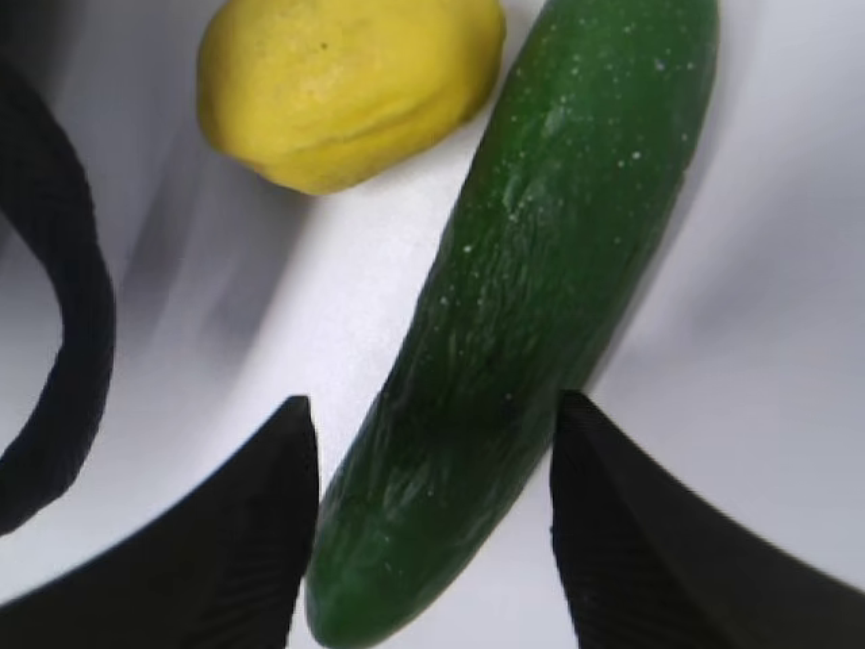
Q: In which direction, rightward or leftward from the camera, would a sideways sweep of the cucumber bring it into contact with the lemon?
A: leftward
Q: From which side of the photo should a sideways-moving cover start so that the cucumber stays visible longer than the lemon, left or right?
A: left
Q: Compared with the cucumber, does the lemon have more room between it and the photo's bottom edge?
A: yes
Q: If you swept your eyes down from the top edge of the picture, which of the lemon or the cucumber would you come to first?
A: the lemon
